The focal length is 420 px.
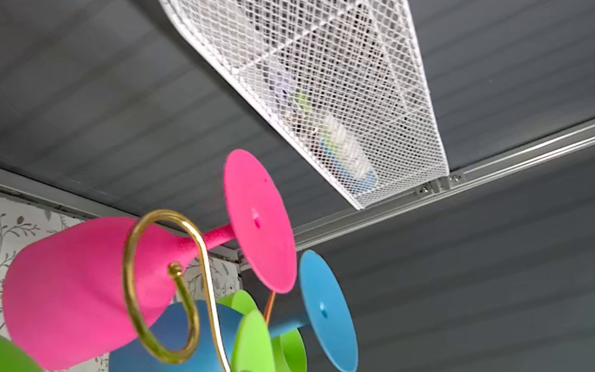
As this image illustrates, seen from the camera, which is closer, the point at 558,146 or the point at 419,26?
the point at 419,26

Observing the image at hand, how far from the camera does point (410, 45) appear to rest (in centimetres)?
26.5

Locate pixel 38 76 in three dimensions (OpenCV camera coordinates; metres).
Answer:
(-0.252, -0.100, 0.369)

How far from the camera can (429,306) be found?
2.837 ft

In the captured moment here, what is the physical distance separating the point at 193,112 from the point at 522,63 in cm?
42.8

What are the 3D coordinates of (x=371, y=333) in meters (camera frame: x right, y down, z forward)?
(0.135, 0.268, 0.889)

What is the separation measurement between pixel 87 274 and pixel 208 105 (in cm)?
28.9

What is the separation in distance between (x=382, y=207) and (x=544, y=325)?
1.042ft

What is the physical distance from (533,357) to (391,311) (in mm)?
228

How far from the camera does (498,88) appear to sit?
2.095 feet

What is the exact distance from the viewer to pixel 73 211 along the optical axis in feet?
1.801

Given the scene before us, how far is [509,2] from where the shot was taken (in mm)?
476

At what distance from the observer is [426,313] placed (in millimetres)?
864

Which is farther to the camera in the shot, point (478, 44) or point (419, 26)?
point (478, 44)

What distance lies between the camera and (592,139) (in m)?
0.832

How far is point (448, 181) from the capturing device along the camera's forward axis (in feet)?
2.850

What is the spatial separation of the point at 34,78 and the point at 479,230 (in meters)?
0.789

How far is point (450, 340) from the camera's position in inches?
33.02

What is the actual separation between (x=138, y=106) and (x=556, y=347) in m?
0.750

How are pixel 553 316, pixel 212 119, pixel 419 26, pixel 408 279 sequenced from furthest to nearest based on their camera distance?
pixel 408 279 → pixel 553 316 → pixel 212 119 → pixel 419 26

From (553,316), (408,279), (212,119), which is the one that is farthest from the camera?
(408,279)

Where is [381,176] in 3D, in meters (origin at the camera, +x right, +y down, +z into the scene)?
(0.086, -0.012, 0.481)

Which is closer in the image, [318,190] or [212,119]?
[212,119]
